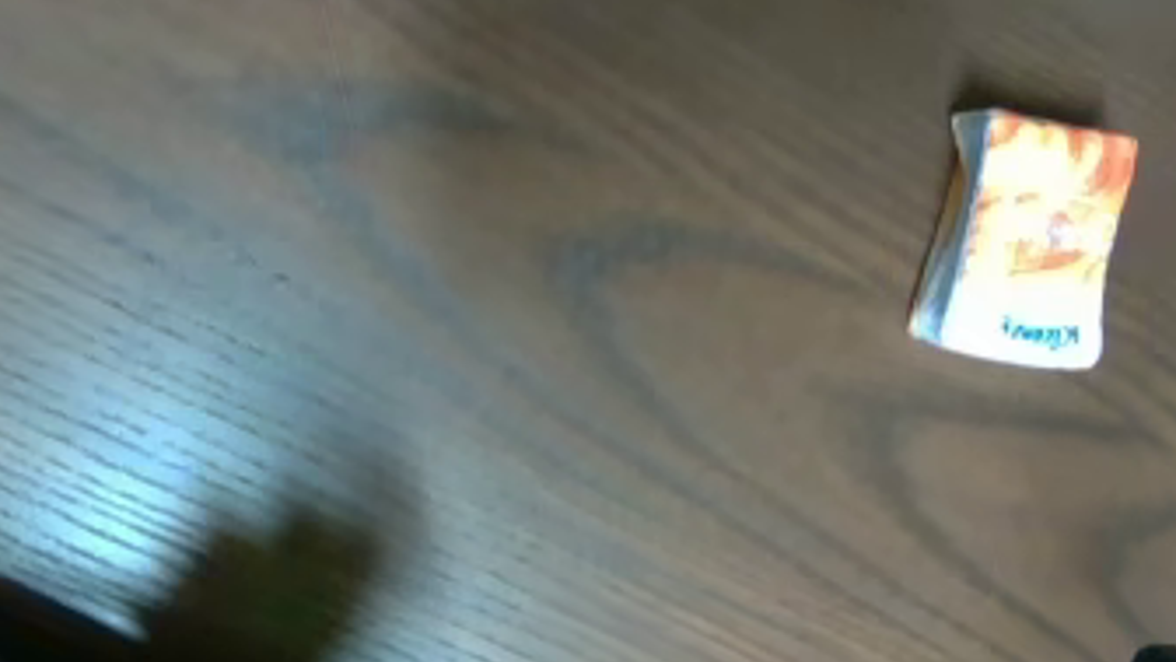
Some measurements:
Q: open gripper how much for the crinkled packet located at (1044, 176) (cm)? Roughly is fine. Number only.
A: 5
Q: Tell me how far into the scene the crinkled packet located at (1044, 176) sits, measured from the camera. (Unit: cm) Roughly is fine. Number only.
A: 34
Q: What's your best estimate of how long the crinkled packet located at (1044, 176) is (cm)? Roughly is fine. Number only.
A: 7
